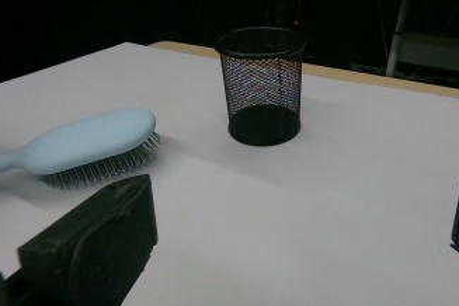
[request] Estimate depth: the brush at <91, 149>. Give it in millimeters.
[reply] Maybe 269 mm.
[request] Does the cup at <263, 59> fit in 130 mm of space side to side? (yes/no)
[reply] Yes.
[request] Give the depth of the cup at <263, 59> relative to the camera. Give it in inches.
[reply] Approximately 10.4 in.
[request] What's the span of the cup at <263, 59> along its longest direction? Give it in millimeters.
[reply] Maybe 125 mm.
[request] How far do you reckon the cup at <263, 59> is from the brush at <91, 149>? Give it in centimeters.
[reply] Around 17.1 cm, point to point.
